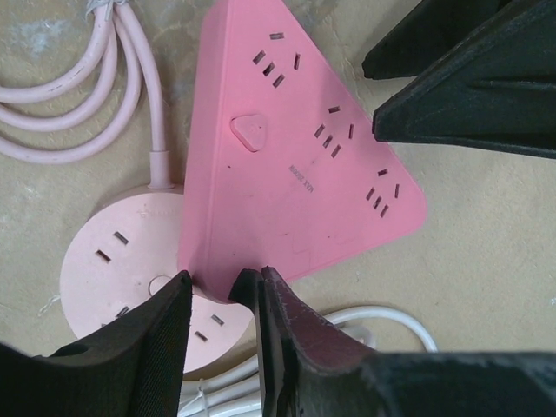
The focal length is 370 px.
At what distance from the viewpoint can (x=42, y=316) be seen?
0.660 feet

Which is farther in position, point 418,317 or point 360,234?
point 418,317

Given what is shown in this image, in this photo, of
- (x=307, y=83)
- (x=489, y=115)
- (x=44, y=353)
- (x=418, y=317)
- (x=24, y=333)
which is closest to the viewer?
(x=44, y=353)

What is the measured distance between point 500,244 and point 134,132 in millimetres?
245

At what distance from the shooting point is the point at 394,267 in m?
0.247

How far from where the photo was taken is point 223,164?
0.145 meters

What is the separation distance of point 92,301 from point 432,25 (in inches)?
8.54

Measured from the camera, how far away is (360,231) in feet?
0.610

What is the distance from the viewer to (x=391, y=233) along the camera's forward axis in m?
0.199

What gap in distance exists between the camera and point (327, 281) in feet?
0.778

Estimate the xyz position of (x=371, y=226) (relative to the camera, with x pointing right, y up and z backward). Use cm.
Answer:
(4.6, -0.9, -19.0)

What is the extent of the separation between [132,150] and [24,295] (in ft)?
0.337

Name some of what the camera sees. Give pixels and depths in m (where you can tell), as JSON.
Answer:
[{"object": "round socket", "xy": [117, 261], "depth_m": 0.185}, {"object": "pink triangular strip", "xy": [291, 148], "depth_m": 0.162}, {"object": "white cord", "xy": [381, 312]}]

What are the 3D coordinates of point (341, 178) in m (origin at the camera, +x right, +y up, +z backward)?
(0.030, 0.014, -0.179)

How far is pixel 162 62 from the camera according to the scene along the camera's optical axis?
0.626ft

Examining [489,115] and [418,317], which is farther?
[418,317]

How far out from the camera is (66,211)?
0.635 ft
